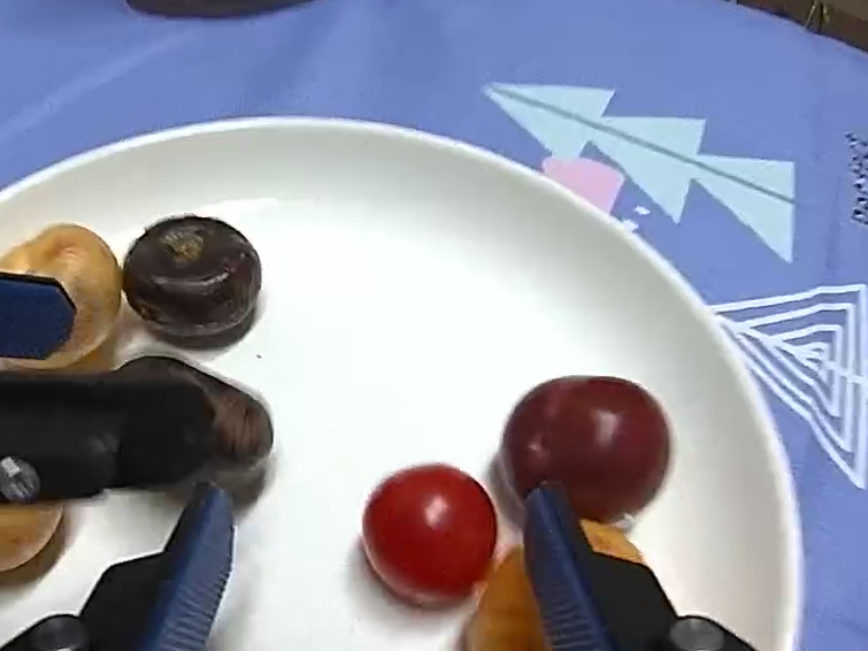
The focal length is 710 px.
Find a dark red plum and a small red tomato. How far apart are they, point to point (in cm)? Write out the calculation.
Dark red plum: pixel (585, 450), depth: about 14.4 cm
Small red tomato: pixel (430, 533), depth: about 14.0 cm
Difference across the image: about 3.7 cm
Depth difference = 14.4 - 14.0 = 0.4 cm
Distance = sqrt(difference across the image^2 + depth difference^2) = sqrt(3.7^2 + 0.4^2) = 3.7 cm
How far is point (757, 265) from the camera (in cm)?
25.4
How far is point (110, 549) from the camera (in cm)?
16.0
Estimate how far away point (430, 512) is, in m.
0.141
